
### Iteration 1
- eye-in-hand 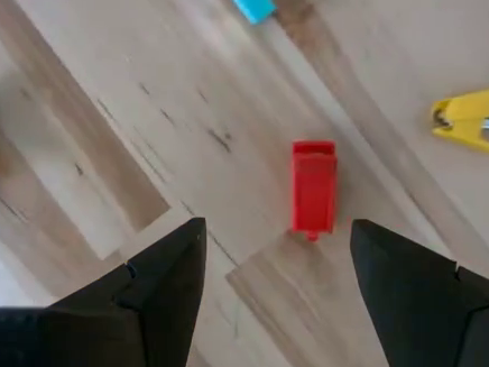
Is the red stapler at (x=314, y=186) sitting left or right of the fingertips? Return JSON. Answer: {"result": "right"}

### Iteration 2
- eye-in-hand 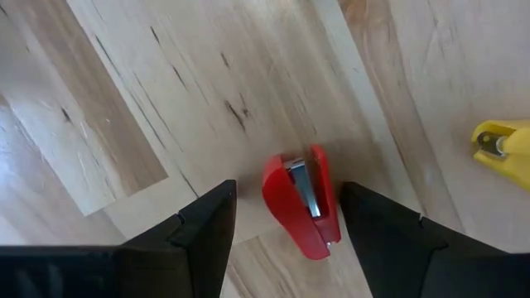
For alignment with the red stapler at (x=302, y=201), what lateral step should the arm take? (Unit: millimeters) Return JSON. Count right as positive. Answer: {"right_mm": 3}
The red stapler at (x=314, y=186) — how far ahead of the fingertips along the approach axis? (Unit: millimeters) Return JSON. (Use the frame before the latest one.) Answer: {"result_mm": 40}
